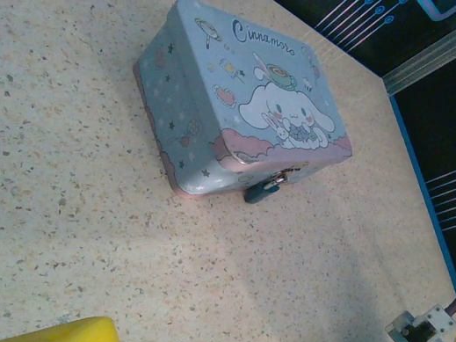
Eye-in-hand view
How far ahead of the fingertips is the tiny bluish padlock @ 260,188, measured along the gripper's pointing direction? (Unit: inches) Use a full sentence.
The along-axis distance from the fingertips to the tiny bluish padlock @ 260,188 works out to 8.6 inches.

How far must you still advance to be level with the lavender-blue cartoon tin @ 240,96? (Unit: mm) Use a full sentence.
Along the tool axis, the lavender-blue cartoon tin @ 240,96 sits beyond the tool tip by 189 millimetres.

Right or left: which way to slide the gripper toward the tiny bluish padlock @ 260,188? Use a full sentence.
Relative to the gripper, the tiny bluish padlock @ 260,188 is on the left.

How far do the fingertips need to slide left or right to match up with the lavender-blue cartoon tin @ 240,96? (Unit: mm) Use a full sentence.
The left/right gap between the gripper fingers and the lavender-blue cartoon tin @ 240,96 measures 33 millimetres to the left.

